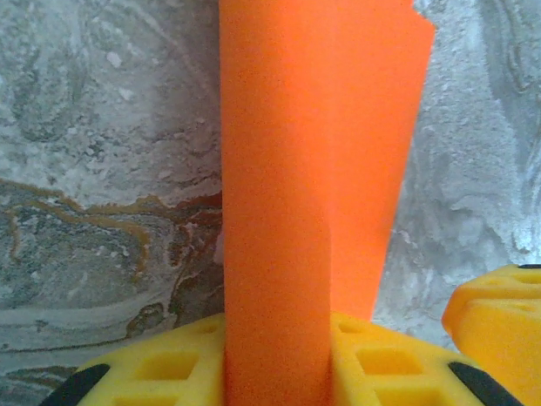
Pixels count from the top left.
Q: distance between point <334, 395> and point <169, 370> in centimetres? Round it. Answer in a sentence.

A straight line from point <334, 395> to point <169, 370> would be 3cm long.

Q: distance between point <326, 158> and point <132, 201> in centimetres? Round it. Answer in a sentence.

A straight line from point <326, 158> to point <132, 201> would be 4cm long.

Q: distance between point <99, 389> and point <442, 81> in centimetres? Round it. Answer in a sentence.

A straight line from point <99, 389> to point <442, 81> would be 15cm long.

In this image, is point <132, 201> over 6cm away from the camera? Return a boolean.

True

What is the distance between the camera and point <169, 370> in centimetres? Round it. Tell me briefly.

Looking through the camera, point <169, 370> is about 7cm away.

